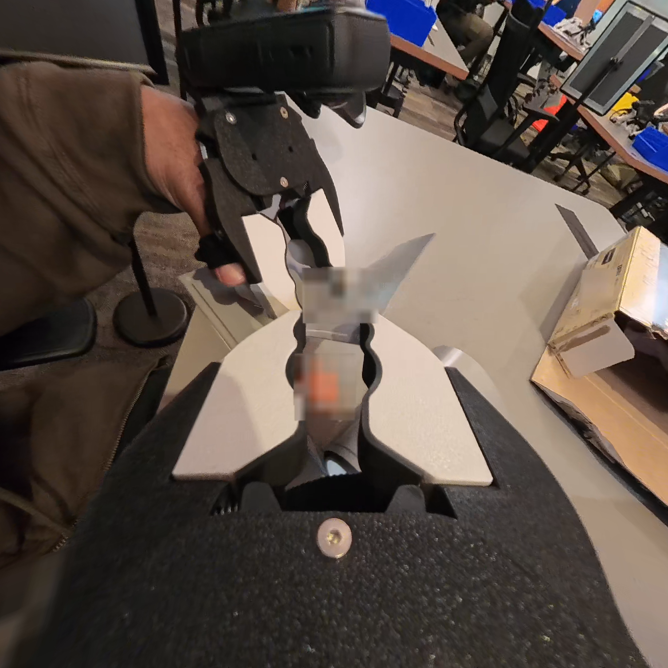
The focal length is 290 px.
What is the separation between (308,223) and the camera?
21.2 centimetres

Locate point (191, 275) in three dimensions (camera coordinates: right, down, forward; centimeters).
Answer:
(-11.6, -4.8, 24.0)

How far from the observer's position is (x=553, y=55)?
92.21 inches

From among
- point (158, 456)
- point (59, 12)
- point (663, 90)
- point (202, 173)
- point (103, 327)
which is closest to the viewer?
point (158, 456)

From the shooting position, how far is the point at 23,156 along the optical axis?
163 mm

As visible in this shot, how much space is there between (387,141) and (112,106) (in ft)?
1.42

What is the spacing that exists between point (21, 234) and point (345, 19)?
0.22 m

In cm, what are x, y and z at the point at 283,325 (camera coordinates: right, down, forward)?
(-1.9, -0.4, 11.4)

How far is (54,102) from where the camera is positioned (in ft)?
0.52

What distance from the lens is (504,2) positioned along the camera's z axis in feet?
10.13

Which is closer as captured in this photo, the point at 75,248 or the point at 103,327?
the point at 75,248

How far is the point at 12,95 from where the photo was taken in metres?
0.15

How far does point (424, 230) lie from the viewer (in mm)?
387

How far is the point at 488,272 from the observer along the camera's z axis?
38.6 cm

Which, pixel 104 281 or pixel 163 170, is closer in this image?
pixel 163 170

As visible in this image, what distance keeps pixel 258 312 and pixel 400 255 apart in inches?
5.51

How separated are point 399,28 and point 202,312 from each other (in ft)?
5.45
